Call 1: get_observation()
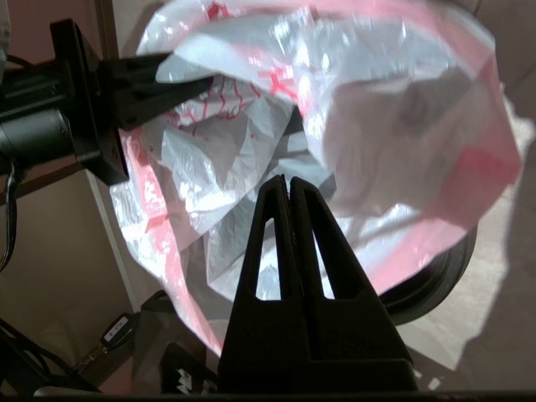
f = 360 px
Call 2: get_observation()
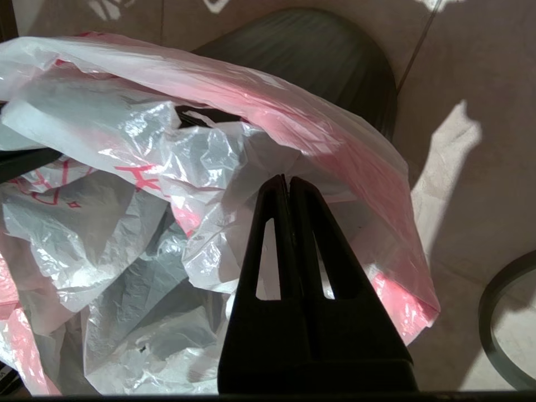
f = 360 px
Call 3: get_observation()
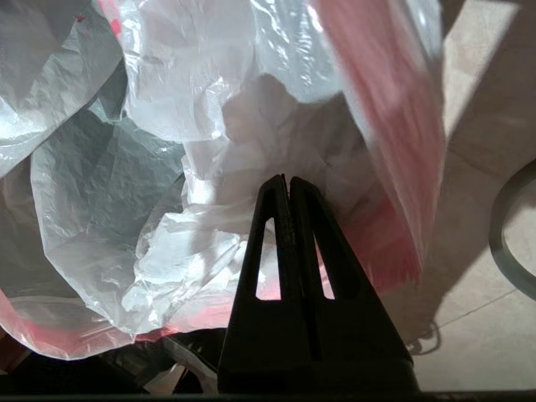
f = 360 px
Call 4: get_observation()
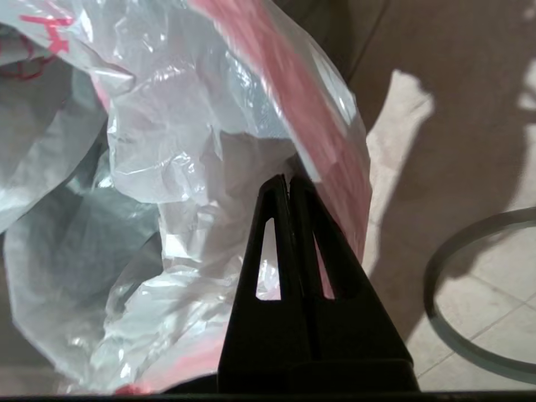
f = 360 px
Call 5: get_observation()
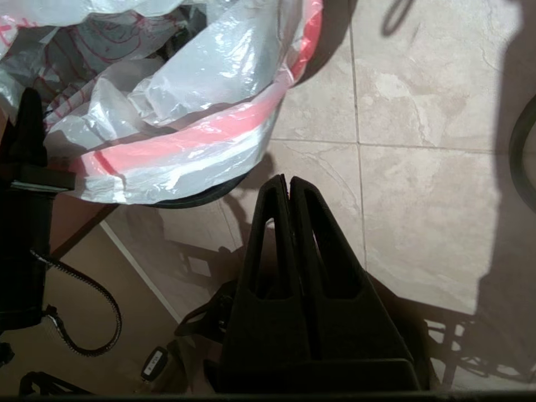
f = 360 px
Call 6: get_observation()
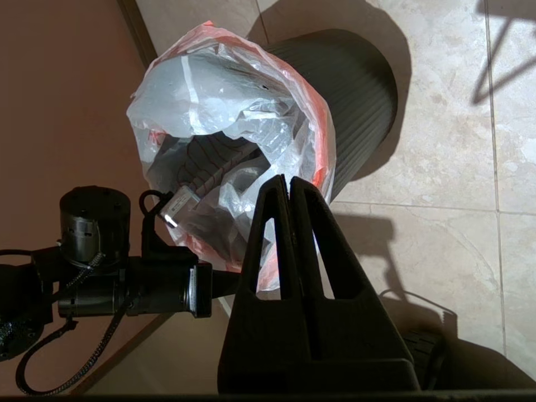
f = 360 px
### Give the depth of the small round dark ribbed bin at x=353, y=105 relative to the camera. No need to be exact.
42cm.

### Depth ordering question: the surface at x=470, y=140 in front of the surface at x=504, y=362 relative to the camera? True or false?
True.

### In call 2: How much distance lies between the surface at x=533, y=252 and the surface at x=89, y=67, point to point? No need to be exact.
43cm.

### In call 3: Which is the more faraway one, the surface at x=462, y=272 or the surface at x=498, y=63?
The surface at x=462, y=272.

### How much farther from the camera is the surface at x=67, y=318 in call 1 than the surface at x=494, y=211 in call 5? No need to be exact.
60cm.

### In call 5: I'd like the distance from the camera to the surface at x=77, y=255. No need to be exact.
104cm.

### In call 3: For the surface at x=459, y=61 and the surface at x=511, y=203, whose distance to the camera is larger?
The surface at x=511, y=203.

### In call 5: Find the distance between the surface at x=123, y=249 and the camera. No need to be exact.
116cm.

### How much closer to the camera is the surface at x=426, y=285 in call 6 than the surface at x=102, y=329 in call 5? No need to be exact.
51cm.

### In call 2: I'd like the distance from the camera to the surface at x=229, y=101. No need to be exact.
13cm.

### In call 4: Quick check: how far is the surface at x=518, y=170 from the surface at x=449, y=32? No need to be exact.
15cm.

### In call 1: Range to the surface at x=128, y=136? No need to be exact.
30cm.

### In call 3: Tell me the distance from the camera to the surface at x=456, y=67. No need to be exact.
33cm.

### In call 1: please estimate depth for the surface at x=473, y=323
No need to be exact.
57cm.

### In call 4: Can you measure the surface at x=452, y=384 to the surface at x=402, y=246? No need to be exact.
28cm.

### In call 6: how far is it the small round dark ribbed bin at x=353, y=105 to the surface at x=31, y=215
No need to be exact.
59cm.

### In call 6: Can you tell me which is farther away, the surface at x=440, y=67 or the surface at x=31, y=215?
The surface at x=31, y=215.

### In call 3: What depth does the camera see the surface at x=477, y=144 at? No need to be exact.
37cm.

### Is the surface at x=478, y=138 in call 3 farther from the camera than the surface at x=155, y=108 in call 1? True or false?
True.

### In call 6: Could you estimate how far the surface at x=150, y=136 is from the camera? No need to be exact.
42cm.

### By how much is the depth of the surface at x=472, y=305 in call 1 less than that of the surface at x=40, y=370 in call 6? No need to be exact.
9cm.

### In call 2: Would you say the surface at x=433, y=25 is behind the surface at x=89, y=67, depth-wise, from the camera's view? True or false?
True.

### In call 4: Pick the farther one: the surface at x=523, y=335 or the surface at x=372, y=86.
The surface at x=523, y=335.

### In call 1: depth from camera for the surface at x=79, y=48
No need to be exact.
26cm.

